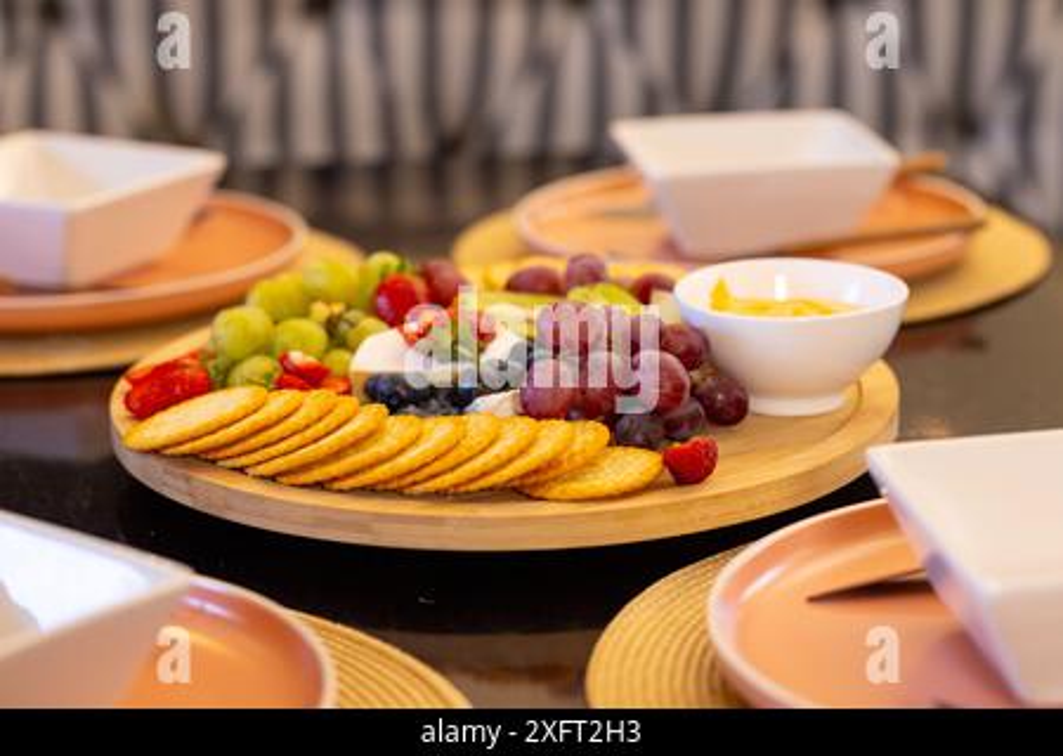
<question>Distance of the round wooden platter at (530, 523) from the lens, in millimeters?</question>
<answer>Close to 1226mm.</answer>
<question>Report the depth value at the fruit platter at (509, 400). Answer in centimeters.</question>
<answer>About 129.0cm.</answer>
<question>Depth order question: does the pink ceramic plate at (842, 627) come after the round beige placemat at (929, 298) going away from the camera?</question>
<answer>no</answer>
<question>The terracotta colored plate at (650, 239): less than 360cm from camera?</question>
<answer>yes</answer>
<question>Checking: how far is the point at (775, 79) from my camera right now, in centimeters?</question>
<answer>About 239.4cm from the camera.</answer>
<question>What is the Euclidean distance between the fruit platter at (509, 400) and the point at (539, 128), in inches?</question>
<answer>They're about 44.3in apart.</answer>
